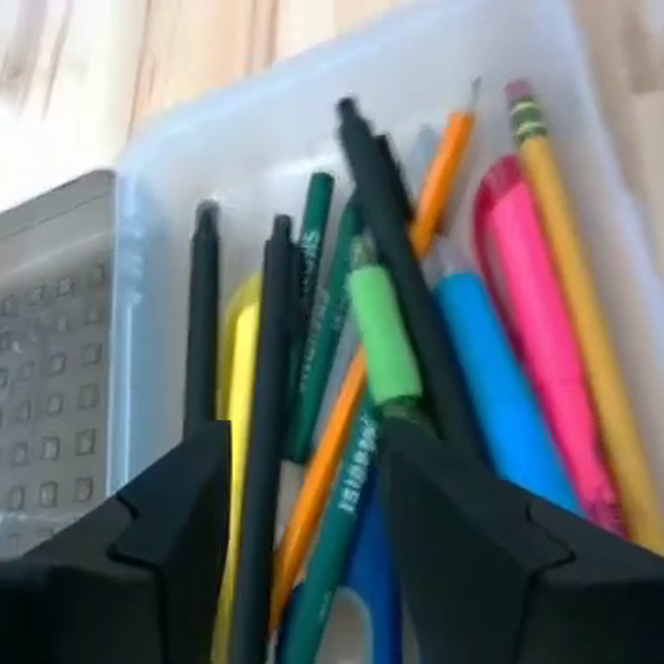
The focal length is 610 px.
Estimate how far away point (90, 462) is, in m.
0.212
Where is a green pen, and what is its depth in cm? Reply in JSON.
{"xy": [329, 317], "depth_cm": 16.9}
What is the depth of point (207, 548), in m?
0.080
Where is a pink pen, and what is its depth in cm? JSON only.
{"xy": [507, 233], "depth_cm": 14.8}
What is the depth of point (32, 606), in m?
0.035
